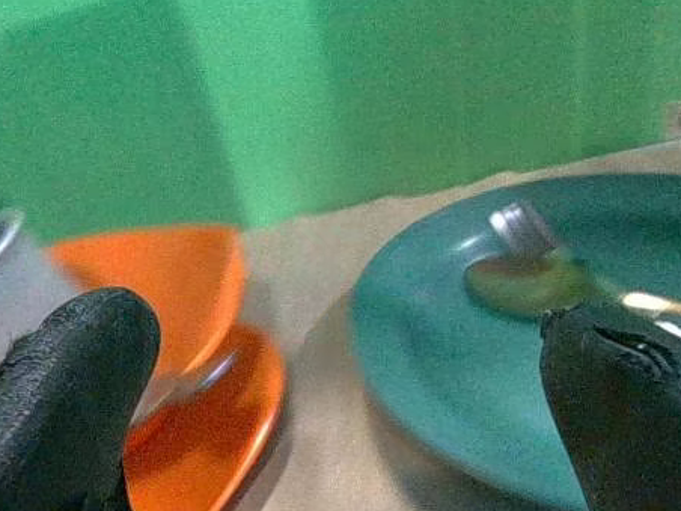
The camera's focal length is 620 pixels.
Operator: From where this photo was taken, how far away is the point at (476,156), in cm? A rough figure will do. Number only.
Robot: 42
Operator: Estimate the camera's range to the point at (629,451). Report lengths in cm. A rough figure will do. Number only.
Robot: 8
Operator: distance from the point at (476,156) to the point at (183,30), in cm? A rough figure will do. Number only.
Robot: 21
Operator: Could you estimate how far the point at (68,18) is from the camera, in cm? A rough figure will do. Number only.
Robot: 36
